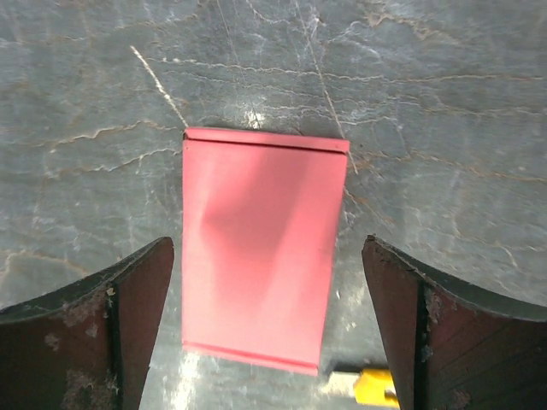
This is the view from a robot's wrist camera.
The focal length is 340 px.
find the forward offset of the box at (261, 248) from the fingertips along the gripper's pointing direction 1.1 cm or so.
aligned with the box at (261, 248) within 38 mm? Yes.
